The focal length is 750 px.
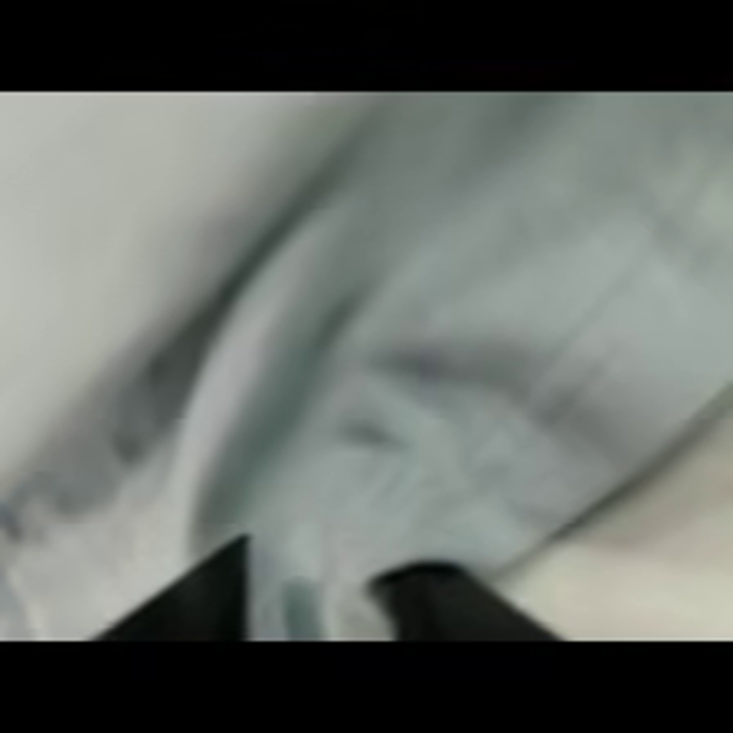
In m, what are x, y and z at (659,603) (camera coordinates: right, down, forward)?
(0.066, 0.038, 0.146)

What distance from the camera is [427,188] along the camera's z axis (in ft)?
0.450

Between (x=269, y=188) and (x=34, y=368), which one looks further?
(x=34, y=368)

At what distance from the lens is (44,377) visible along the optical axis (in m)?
0.213

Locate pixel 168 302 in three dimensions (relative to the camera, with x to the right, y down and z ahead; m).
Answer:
(-0.036, -0.025, 0.178)

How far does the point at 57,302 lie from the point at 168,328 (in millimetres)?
38

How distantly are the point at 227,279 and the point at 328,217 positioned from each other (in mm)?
30

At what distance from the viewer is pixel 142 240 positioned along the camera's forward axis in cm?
17.6

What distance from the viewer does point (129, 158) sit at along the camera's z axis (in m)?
0.168

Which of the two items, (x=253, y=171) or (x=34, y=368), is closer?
(x=253, y=171)

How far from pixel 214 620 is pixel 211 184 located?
0.091m

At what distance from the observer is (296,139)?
0.146 metres

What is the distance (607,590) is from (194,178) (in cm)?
12.1

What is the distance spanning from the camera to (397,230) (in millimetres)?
143

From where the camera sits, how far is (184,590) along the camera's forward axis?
0.507ft

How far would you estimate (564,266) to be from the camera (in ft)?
0.428

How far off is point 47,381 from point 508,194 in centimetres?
14.0

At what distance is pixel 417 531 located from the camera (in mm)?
165

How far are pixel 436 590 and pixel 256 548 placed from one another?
0.050m

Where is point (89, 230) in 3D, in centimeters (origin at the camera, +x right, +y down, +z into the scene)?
(-5.5, -4.3, 18.2)
